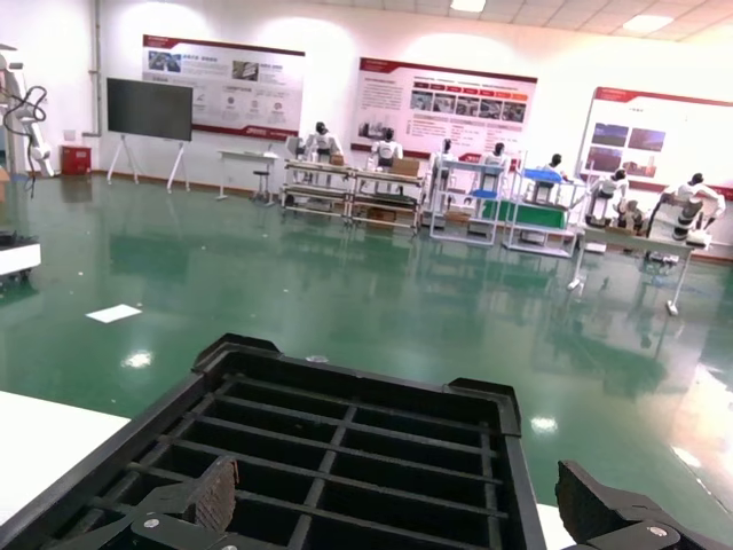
Of the two, the spot at [506, 363] and the spot at [639, 28], the one nearest the camera is the spot at [506, 363].
Of the two, the spot at [545, 115] and the spot at [678, 454], the one nearest the camera is the spot at [678, 454].
Of the two, the spot at [675, 101] and the spot at [25, 394], the one nearest the camera is the spot at [25, 394].
Measured point to point, the spot at [678, 454] and the spot at [639, 28] are 5.40 m apart.
